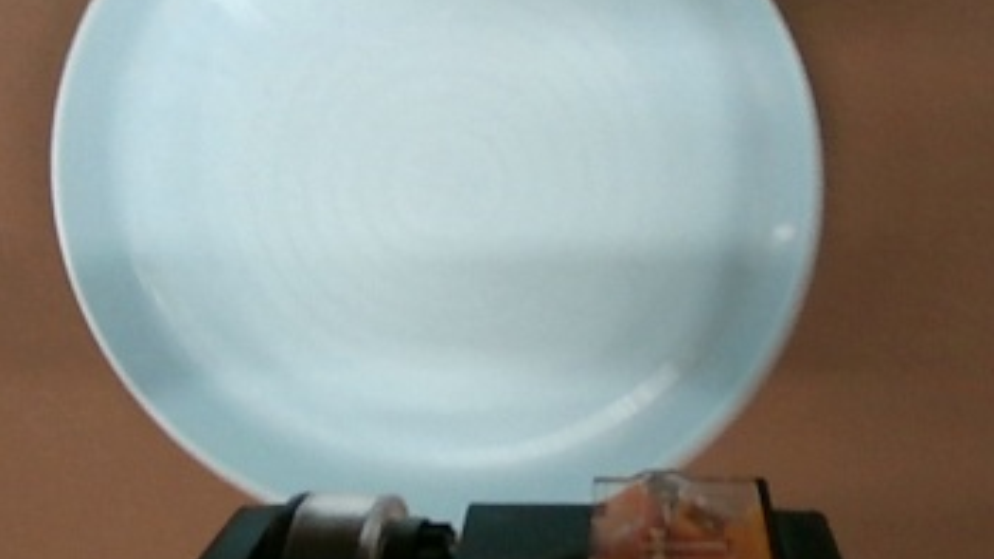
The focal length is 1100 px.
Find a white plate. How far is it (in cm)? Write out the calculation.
Pixel: (438, 148)
Endpoints: (55, 163), (819, 163)
Apparent size = 819 - 55 = 764 px
True size ≈ 18.3 cm
Distance = focal length · true size / apparent size = 1100 · 18.3 / 764 = 26.3 cm
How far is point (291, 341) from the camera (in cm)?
28.7
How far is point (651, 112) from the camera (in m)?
0.277
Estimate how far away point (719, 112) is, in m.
0.276
